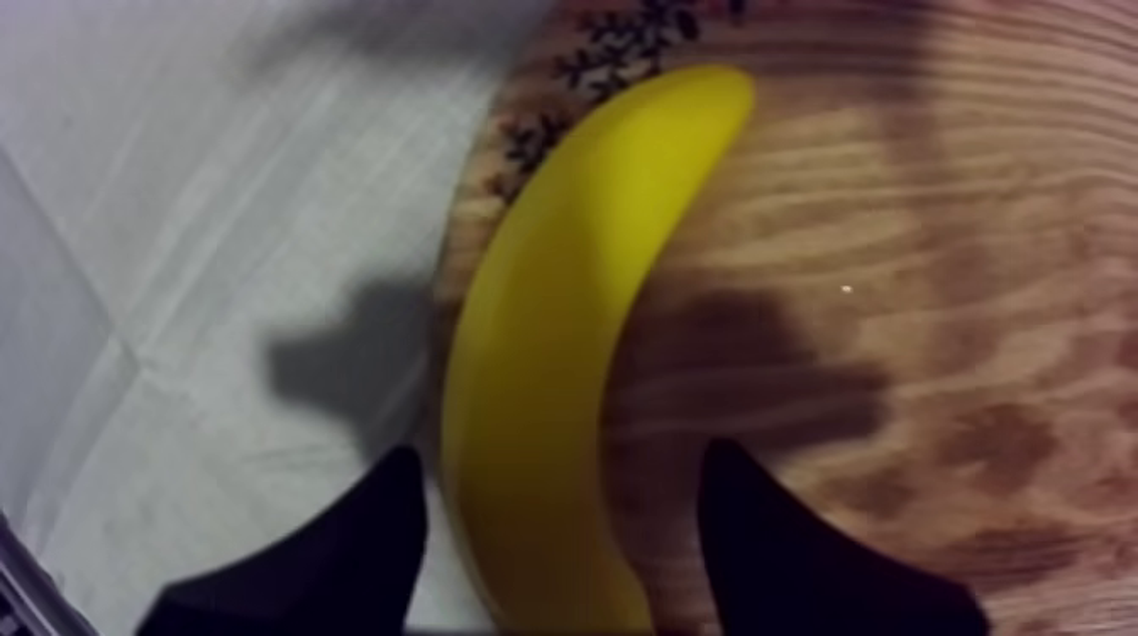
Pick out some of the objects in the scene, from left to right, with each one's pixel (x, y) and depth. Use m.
1. yellow banana: [551, 296], 0.115 m
2. round wooden board: [908, 290], 0.148 m

